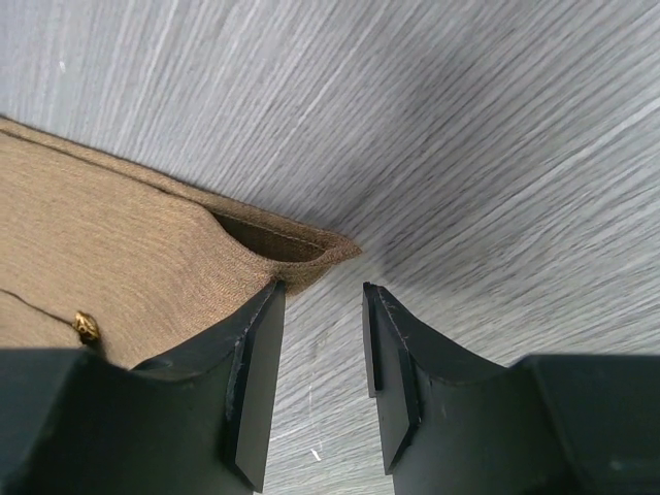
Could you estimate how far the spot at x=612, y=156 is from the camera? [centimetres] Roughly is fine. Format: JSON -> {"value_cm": 11}
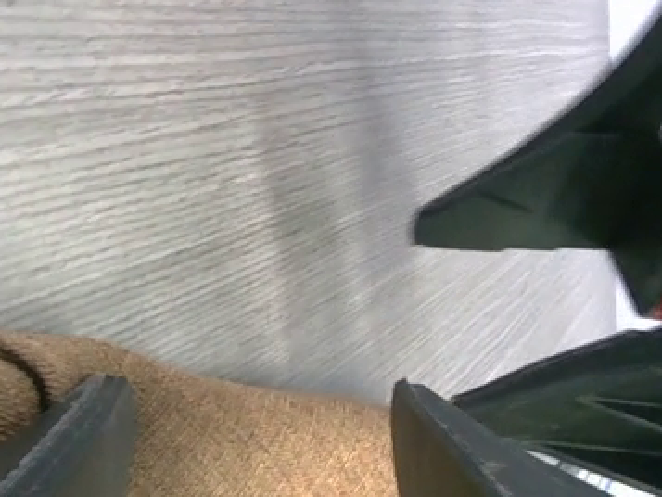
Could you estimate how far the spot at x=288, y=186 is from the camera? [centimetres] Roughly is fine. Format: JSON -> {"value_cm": 23}
